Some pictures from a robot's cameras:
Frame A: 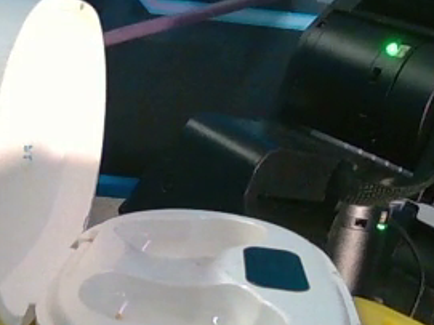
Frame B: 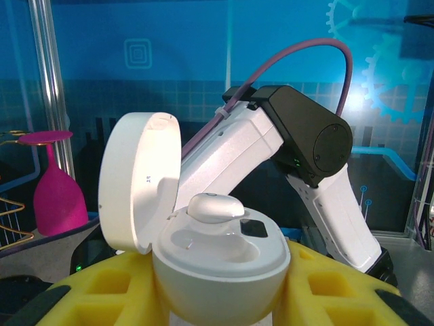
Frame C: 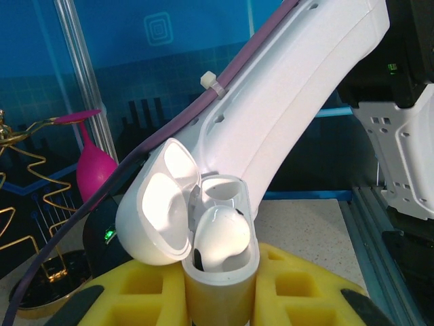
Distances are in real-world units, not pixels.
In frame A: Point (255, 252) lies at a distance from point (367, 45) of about 19.3 cm.
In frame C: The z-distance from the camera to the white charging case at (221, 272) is 6.8 cm.
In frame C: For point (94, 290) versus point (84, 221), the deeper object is point (84, 221).
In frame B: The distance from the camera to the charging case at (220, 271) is 6.1 cm.
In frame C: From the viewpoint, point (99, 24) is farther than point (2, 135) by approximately 32.8 cm.
